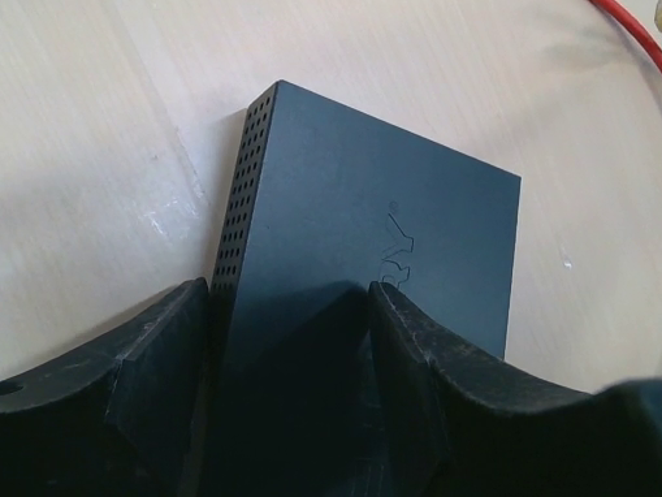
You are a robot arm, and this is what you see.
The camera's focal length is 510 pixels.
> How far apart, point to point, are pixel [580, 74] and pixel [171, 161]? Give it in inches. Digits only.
8.1
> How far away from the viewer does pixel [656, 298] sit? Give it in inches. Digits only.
10.5
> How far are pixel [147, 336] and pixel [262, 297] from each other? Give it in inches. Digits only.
1.5
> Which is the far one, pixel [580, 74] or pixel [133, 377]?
pixel [580, 74]
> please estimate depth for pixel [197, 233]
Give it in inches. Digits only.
6.0
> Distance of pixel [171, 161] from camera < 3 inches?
no
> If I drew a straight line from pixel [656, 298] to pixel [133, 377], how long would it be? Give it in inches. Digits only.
10.6
